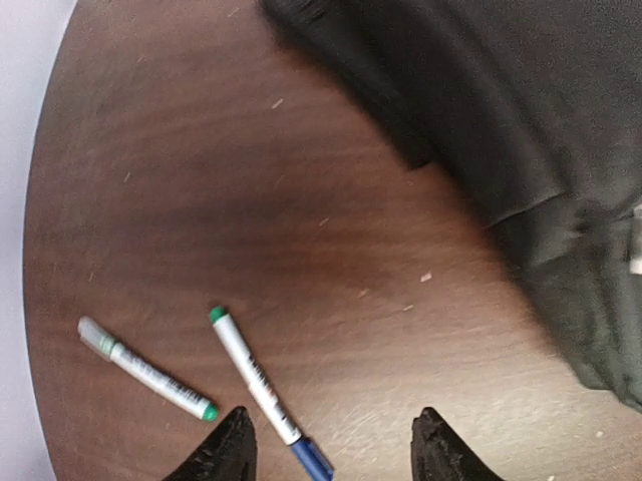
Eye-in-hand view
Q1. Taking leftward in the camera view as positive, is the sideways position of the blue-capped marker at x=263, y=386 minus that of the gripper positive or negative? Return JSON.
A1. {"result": "positive"}

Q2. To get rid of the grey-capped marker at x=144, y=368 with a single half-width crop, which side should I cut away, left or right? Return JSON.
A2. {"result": "left"}

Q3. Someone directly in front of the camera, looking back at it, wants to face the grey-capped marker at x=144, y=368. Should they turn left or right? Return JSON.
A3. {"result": "right"}

